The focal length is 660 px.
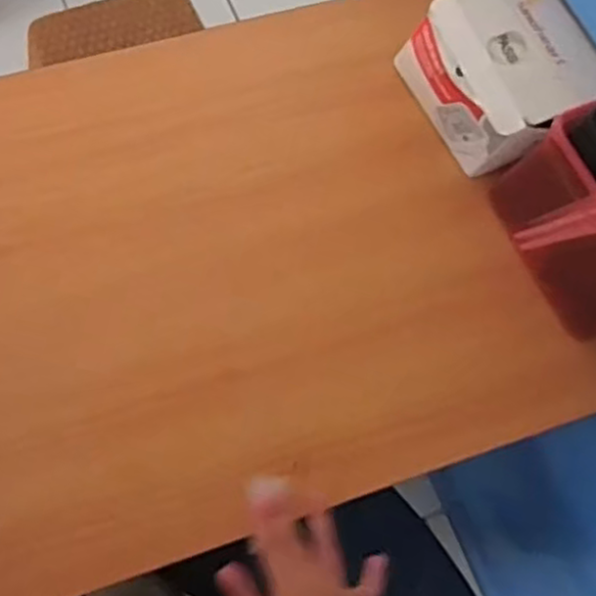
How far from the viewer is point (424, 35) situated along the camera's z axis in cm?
68.7

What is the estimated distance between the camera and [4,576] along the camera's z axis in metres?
0.539

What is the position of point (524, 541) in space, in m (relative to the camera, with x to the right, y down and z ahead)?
(0.383, 0.431, 1.401)

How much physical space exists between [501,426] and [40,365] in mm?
425

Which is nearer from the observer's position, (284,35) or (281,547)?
(281,547)

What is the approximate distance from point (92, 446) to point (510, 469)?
0.971m

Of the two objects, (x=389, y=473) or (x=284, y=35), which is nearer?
(x=389, y=473)

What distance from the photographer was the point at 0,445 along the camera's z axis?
563 millimetres

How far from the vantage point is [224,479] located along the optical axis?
0.606m

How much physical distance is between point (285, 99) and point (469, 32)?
18.6 cm

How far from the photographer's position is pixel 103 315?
0.612 m

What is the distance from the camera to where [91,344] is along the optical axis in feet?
1.990

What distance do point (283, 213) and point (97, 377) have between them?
0.784 feet

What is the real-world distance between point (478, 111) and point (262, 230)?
233 mm

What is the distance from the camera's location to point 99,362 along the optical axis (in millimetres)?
607

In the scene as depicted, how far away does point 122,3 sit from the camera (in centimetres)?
99.8

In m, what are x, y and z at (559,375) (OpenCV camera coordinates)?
(0.230, 0.065, 0.704)

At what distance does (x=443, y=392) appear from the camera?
0.657 m

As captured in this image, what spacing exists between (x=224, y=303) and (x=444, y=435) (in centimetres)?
22.4

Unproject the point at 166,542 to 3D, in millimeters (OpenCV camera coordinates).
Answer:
(-119, 208, 586)
